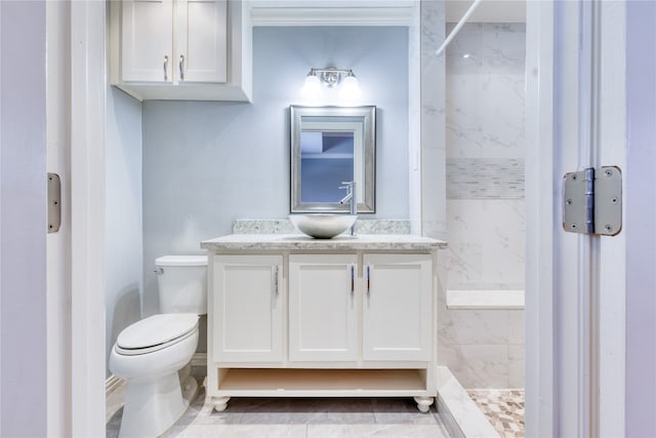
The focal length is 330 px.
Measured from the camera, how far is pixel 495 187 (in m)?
2.29

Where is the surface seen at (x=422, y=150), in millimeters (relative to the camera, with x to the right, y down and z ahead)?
(576, -417, 2031)

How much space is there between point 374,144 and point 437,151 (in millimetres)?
432

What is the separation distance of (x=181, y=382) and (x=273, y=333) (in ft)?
2.45

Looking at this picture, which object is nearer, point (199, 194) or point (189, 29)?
point (189, 29)

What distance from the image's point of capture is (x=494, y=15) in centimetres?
220

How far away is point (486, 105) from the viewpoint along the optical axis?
89.9 inches

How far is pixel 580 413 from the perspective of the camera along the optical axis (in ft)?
1.62

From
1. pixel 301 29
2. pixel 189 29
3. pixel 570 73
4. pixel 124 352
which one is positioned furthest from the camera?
pixel 301 29

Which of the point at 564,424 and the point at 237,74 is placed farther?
the point at 237,74

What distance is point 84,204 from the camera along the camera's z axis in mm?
480

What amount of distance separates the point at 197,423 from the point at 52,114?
1.72m

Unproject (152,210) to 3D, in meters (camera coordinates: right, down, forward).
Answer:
(-1.18, -0.06, 2.25)

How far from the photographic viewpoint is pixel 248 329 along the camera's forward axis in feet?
5.51

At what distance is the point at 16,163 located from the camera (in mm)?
347

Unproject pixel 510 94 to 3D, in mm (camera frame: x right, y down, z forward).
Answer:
(1250, -848, 2285)

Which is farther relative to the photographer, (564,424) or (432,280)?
(432,280)

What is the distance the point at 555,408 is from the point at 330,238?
1.41 meters

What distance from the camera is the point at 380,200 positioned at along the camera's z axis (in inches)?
90.0

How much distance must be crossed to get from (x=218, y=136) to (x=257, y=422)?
1.73 meters

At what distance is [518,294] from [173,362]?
2.07 metres

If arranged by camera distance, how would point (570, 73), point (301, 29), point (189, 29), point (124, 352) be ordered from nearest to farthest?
point (570, 73) < point (124, 352) < point (189, 29) < point (301, 29)

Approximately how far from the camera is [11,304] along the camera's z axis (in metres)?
0.34
